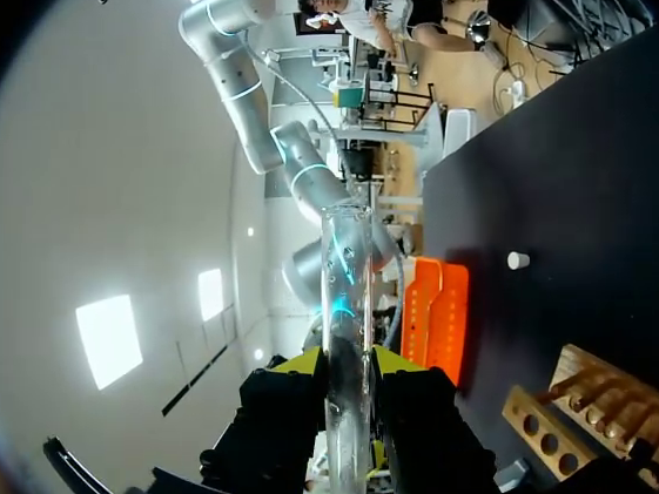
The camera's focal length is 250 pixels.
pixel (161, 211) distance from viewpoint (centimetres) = 202
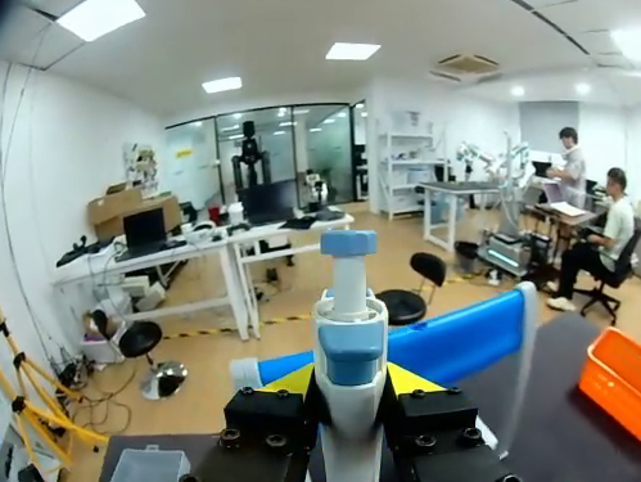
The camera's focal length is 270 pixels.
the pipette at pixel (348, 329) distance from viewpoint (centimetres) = 8
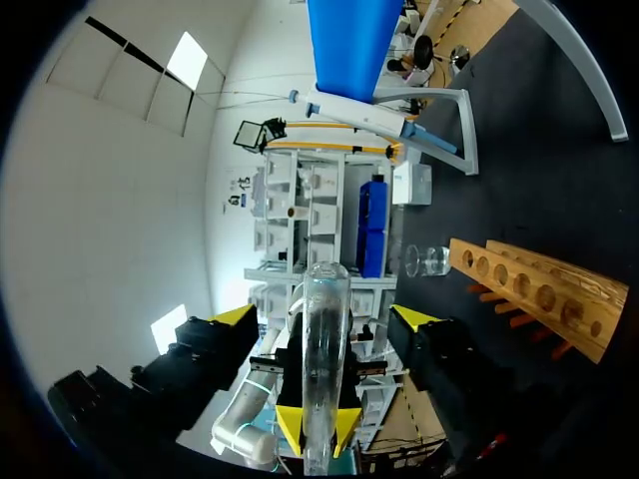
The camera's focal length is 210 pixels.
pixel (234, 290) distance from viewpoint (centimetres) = 251
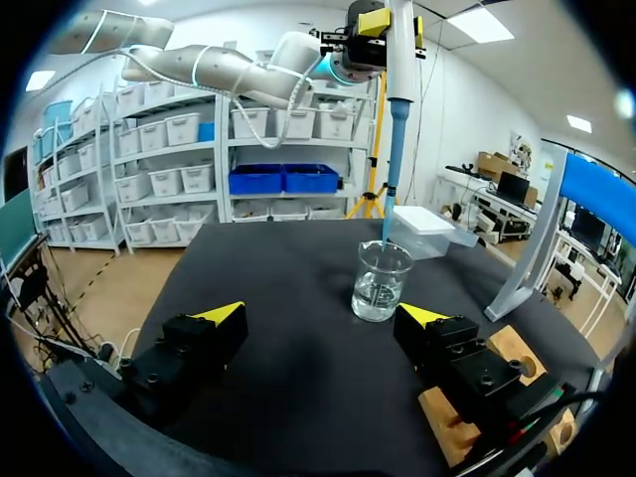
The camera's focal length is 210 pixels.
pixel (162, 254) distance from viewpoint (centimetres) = 156
